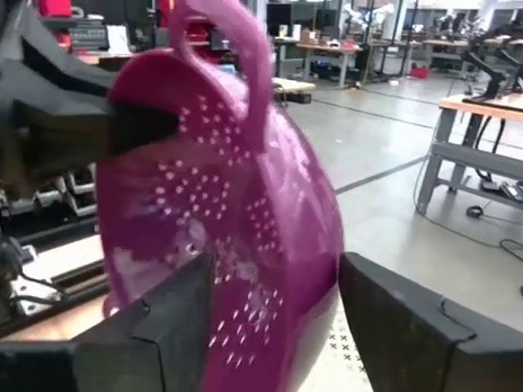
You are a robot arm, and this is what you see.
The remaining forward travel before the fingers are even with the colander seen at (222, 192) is 0.08 m.
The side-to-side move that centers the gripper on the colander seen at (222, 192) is 0.02 m left.
